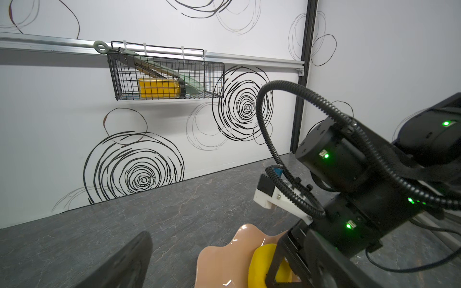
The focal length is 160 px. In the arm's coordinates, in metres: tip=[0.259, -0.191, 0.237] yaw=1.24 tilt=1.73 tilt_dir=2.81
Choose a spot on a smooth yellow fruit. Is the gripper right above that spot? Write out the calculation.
Smooth yellow fruit: pixel (263, 255)
Going straight down, the gripper lands: below the picture
Gap right in the picture ≈ 0.056 m
Gap up in the picture ≈ 0.121 m
Picture right, in the arm's axes = (cos(yaw), sin(yaw)) = (cos(1.24), sin(1.24)) = (0.325, 0.946)
Picture up, in the arm's axes = (-sin(yaw), cos(yaw)) = (-0.946, 0.325)
Move = gap right × picture right + gap up × picture up = 0.056 × (0.325, 0.946) + 0.121 × (-0.946, 0.325) = (-0.096, 0.092) m
Goal = tip + move = (0.259, -0.191) + (-0.096, 0.092) = (0.163, -0.099) m
Distance to move = √((-0.096)² + 0.092²) = 0.133 m
Lined up (within 0.02 m)? 0.133 ≥ 0.02, so no
